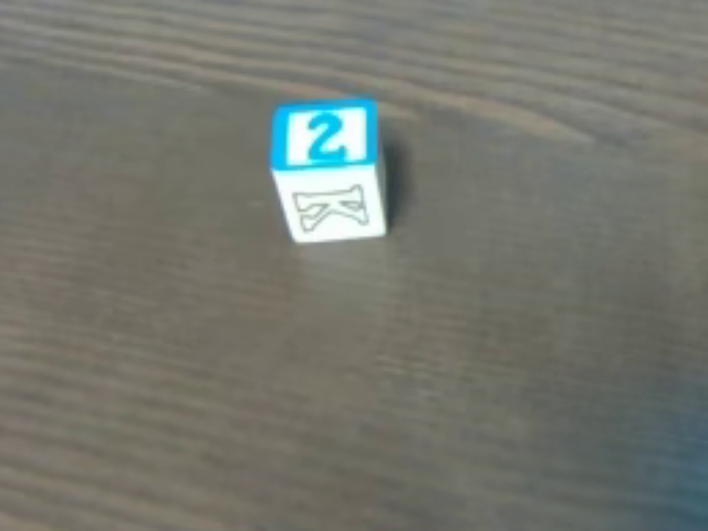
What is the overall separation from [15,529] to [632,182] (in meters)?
0.200

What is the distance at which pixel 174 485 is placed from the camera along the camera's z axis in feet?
0.784

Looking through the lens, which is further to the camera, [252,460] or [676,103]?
[676,103]

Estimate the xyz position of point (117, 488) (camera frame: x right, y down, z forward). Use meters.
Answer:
(-0.058, 0.057, 0.241)

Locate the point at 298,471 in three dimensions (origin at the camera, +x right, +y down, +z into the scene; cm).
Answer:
(-1.3, 5.3, 23.5)

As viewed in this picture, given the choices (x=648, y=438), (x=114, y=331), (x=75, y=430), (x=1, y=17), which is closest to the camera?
(x=648, y=438)

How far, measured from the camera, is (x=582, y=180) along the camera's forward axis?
0.945 ft

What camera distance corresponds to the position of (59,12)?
386mm

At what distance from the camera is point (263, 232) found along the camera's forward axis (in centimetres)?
29.3

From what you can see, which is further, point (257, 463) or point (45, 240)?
point (45, 240)

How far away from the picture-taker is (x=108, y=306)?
0.924 feet

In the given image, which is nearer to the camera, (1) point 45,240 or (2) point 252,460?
(2) point 252,460

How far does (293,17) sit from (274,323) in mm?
149

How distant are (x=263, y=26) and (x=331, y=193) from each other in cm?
12.4

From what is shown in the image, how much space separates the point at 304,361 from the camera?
257 millimetres

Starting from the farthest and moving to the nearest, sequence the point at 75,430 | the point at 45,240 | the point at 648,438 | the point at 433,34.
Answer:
1. the point at 433,34
2. the point at 45,240
3. the point at 75,430
4. the point at 648,438

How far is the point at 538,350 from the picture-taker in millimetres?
247

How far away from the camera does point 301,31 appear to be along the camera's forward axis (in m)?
0.360

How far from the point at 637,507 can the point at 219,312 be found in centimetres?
13.2

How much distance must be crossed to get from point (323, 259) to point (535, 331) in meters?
0.070

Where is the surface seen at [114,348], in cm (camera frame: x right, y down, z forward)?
(-6.5, 2.4, 27.1)

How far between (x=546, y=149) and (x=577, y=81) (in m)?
0.039

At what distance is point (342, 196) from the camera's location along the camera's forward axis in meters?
0.269
